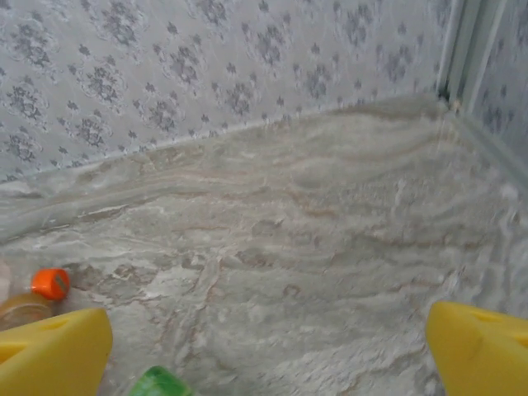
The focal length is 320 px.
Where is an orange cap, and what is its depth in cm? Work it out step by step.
Location: (49, 282)
Opposite edges: (49, 268), (49, 299)
Size in pixels = 299 − 268 = 31 px
Physical size ≈ 2.9 cm
Depth = focal length × physical size / size in pixels = 320 × 2.9 / 31 = 29.9 cm
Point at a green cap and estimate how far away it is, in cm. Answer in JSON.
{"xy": [157, 384], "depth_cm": 19.8}
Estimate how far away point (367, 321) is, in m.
0.252
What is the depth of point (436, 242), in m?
0.287
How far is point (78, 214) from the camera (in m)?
0.408
